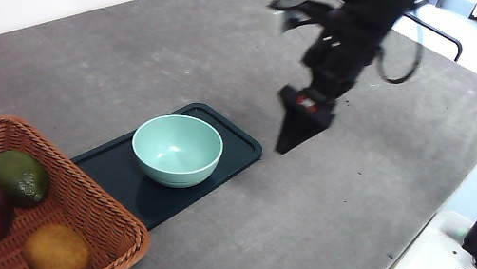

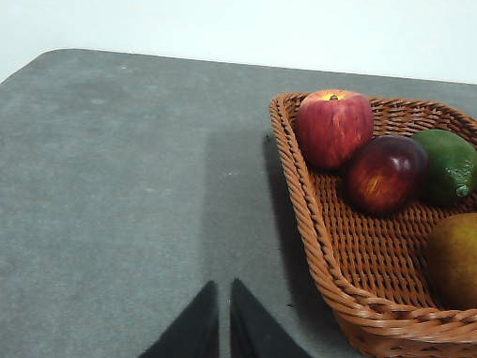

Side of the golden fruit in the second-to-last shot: left.
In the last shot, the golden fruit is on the right.
